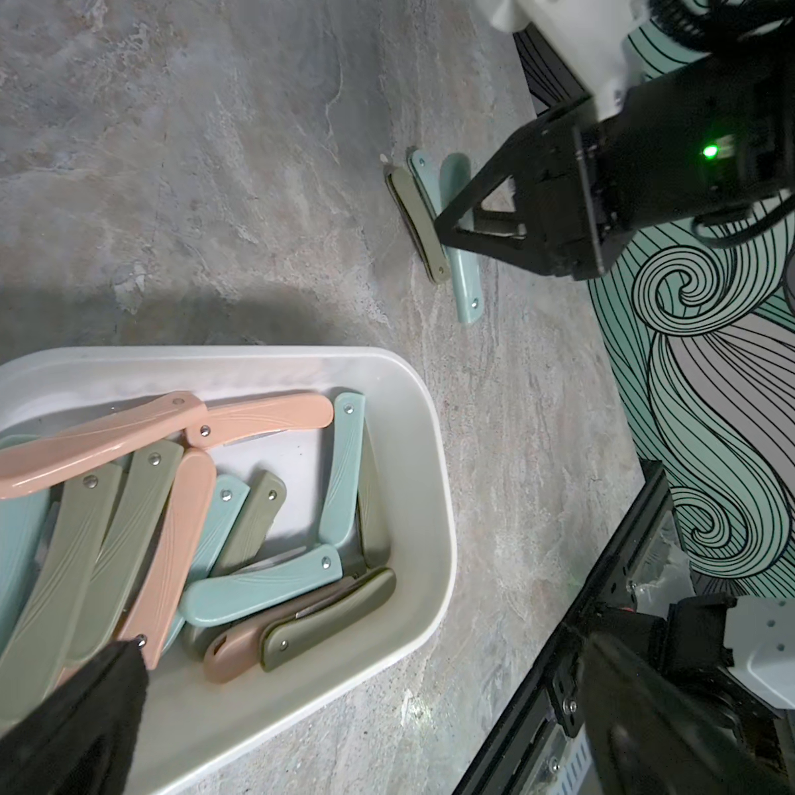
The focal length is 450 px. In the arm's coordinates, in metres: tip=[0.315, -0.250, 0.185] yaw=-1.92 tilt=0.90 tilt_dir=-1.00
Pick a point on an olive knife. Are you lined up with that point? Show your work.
Olive knife: at (421, 234)
Where the gripper would land if lowered straight down: (165, 572)
Gap right in the picture ≈ 0.200 m
Gap up in the picture ≈ 0.249 m
Picture right, in the arm's axes = (cos(yaw), sin(yaw)) = (cos(-1.92), sin(-1.92)) = (-0.342, -0.940)
Picture up, in the arm's axes = (-sin(yaw), cos(yaw)) = (0.940, -0.342)
Move = gap right · picture right + gap up · picture up = 0.200 · (-0.342, -0.940) + 0.249 · (0.940, -0.342) = (0.166, -0.273) m
New position = tip + move = (0.315, -0.250) + (0.166, -0.273) = (0.481, -0.523) m
Length of the move = √(0.166² + (-0.273)²) = 0.320 m
Lined up (within 0.02 m)? 0.320 ≥ 0.02, so no
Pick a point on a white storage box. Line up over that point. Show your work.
White storage box: at (438, 483)
Where the gripper would land if lowered straight down: (165, 572)
Gap right in the picture ≈ 0.152 m
Gap up in the picture ≈ 0.042 m
Picture right, in the arm's axes = (cos(yaw), sin(yaw)) = (cos(-1.92), sin(-1.92)) = (-0.342, -0.940)
Picture up, in the arm's axes = (-sin(yaw), cos(yaw)) = (0.940, -0.342)
Move = gap right · picture right + gap up · picture up = 0.152 · (-0.342, -0.940) + 0.042 · (0.940, -0.342) = (-0.013, -0.157) m
New position = tip + move = (0.315, -0.250) + (-0.013, -0.157) = (0.302, -0.407) m
Length of the move = √((-0.013)² + (-0.157)²) = 0.158 m
Lined up to begin with (within 0.02 m)? 0.158 ≥ 0.02, so no
